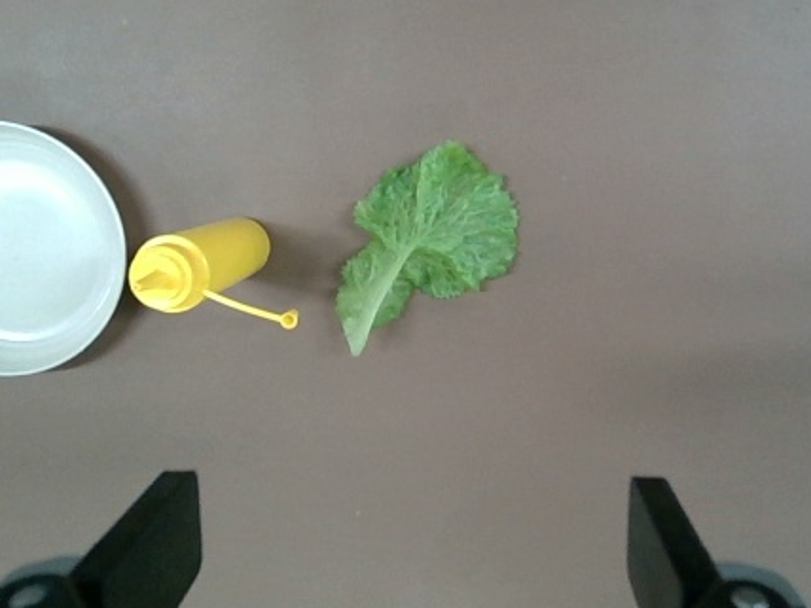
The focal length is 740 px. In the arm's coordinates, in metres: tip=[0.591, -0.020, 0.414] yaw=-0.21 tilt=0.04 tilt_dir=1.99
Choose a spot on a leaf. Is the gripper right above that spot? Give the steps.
Leaf: at (440, 218)
Spot straight below the gripper: (463, 261)
Gap right in the image ≈ -0.016 m
Gap up in the image ≈ 0.033 m
Image right, in the arm's axes = (cos(yaw), sin(yaw)) = (cos(-0.21), sin(-0.21)) = (0.978, -0.208)
Image up, in the arm's axes = (-sin(yaw), cos(yaw)) = (0.208, 0.978)
Move = gap right × image right + gap up × image up = -0.016 × (0.978, -0.208) + 0.033 × (0.208, 0.978) = (-0.009, 0.036) m
Target = tip + move = (0.591, -0.020) + (-0.009, 0.036) = (0.582, 0.016) m
Length of the move = √((-0.009)² + 0.036²) = 0.037 m
Lined up (within 0.02 m)? 0.037 ≥ 0.02, so no
